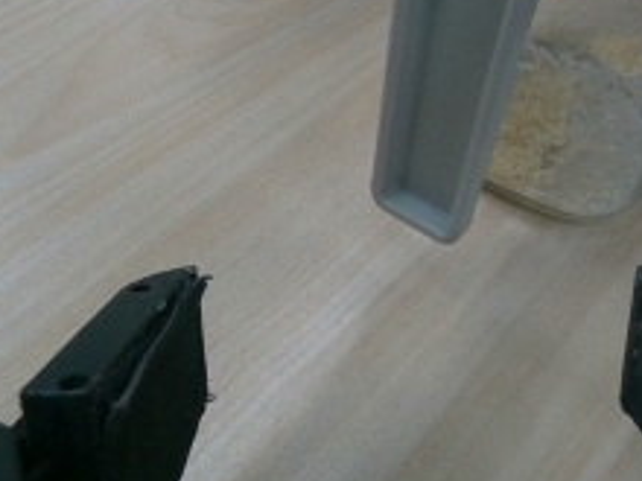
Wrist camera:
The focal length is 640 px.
Could you estimate how far the jar @ <608, 97> is from the camera? [inches] -> 5.1
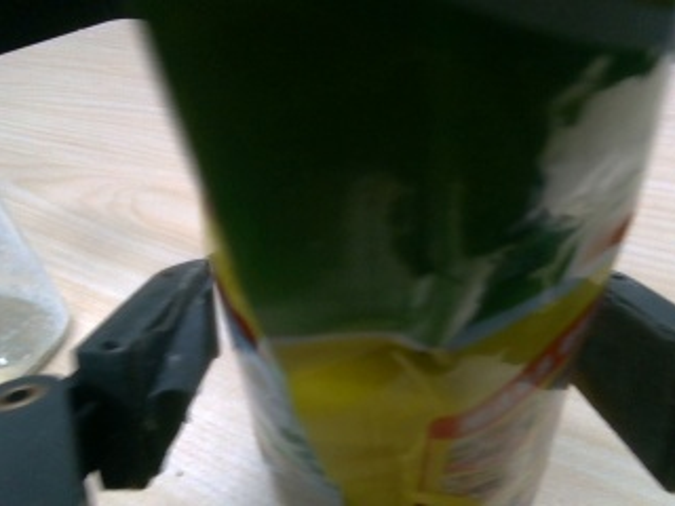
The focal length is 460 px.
Could you estimate how far pixel <43, 49> is from the camera? [inches] -> 19.9
